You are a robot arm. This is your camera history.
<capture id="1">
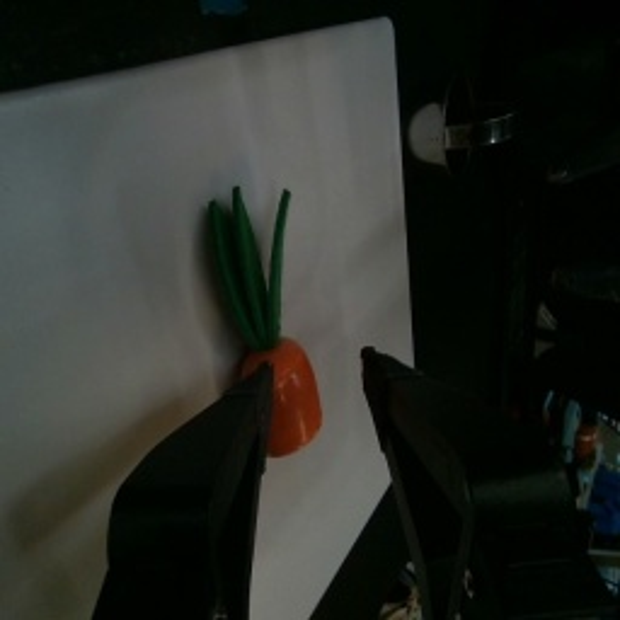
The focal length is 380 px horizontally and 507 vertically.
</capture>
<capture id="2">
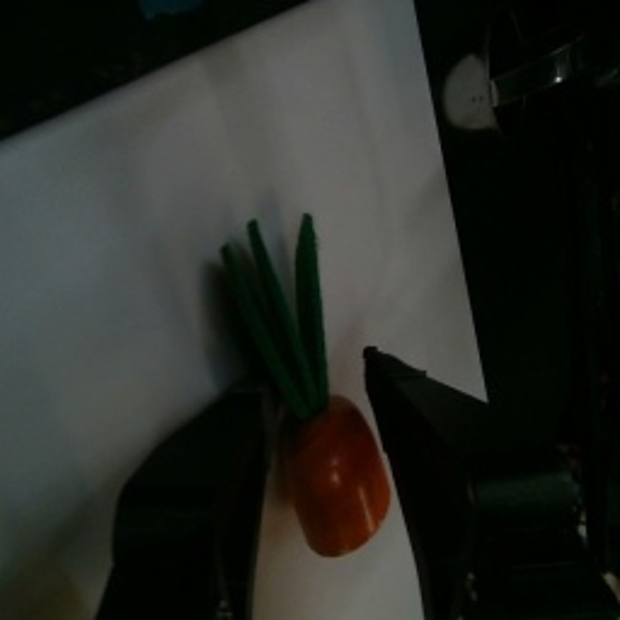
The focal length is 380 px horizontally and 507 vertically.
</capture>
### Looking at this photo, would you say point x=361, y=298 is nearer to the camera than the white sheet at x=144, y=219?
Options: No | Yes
No

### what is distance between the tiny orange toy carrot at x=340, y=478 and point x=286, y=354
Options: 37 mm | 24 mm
37 mm

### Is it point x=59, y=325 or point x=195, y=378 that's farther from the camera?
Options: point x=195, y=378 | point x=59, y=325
point x=195, y=378

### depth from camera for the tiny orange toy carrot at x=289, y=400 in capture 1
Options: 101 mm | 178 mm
178 mm

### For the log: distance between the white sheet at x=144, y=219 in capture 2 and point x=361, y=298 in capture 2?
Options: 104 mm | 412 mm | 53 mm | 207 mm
104 mm

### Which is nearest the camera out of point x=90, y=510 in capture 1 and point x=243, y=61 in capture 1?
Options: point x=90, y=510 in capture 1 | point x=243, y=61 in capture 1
point x=90, y=510 in capture 1

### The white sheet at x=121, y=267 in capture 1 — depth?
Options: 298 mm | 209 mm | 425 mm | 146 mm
146 mm

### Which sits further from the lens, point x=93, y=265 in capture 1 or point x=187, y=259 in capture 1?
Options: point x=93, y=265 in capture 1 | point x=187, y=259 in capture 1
point x=187, y=259 in capture 1

